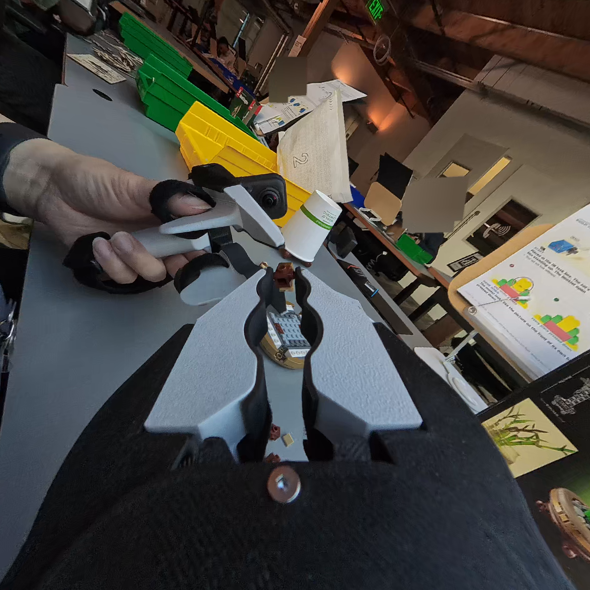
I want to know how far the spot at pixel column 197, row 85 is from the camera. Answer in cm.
Somewhere near 158.6 centimetres.
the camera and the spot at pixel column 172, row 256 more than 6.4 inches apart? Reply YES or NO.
YES
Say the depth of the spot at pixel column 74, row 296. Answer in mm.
It's roughly 207 millimetres from the lens.
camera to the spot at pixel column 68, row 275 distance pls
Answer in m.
It's 0.218 metres away.
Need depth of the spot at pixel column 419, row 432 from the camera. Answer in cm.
Around 6.4 centimetres.
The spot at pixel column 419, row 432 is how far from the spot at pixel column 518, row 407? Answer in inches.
Around 16.3 inches.
